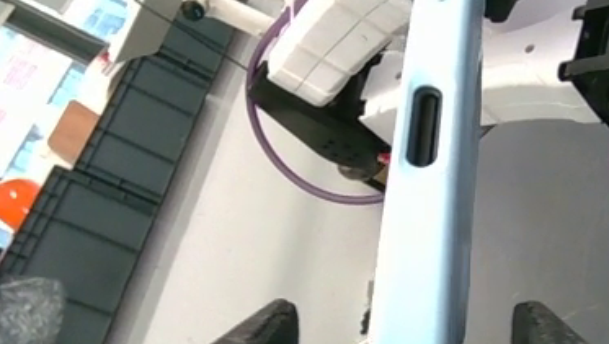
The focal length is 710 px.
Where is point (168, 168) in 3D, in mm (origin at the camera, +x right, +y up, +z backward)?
(-440, 5, -2518)

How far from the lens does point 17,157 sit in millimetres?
2705

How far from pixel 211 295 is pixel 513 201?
173.5cm

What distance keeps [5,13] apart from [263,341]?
3129 millimetres

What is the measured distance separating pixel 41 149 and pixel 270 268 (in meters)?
0.829

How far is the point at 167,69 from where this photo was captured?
2737 mm

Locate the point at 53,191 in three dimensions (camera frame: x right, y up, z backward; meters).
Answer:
(-0.745, -0.067, -2.326)

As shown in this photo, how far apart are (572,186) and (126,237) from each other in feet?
6.203

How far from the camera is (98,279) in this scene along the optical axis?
87.70 inches

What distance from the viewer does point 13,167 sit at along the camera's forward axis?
267.9cm

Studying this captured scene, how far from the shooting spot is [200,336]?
2252mm

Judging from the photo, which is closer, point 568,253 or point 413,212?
point 413,212

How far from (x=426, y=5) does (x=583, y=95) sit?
32.9 centimetres

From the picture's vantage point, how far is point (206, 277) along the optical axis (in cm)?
235.9

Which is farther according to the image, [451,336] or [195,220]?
[195,220]

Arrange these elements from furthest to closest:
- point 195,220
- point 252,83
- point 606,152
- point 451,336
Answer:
point 195,220 → point 606,152 → point 252,83 → point 451,336

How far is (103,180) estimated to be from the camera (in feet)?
7.901

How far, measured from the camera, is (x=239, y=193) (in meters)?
2.567

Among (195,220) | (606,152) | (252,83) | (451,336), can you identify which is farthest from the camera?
(195,220)

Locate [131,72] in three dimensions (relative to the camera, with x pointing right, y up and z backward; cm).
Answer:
(-58.5, 34.1, -266.6)

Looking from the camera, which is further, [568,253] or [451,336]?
[568,253]

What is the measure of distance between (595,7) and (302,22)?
0.628ft

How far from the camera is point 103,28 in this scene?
10.197 feet
